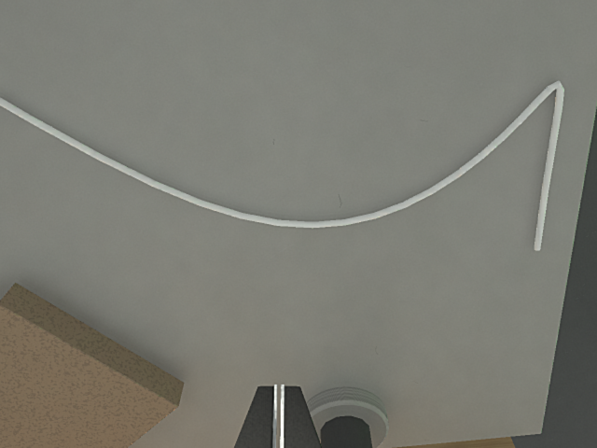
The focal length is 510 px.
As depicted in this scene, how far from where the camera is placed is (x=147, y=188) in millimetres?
397

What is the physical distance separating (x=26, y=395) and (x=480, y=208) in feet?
1.435

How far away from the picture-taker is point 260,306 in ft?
1.509

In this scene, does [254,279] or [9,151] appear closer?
[9,151]

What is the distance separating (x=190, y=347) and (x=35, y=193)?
0.638 ft

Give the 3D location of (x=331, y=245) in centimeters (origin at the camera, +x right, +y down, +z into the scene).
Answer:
(2.8, 1.8, 42.7)

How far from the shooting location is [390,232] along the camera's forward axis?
421mm

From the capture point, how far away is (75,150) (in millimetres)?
381

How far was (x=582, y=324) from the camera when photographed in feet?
5.204

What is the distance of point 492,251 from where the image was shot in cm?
43.2

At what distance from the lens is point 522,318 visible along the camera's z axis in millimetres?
471

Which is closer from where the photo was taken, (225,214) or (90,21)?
(90,21)

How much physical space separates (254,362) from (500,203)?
0.269 metres

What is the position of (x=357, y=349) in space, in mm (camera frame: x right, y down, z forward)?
(57, 120, 489)

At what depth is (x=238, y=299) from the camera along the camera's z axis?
45.5cm

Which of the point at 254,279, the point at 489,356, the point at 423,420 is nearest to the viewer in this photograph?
the point at 254,279

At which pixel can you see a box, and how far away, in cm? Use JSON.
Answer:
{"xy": [73, 381], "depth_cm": 46.4}

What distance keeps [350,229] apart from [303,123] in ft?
0.322
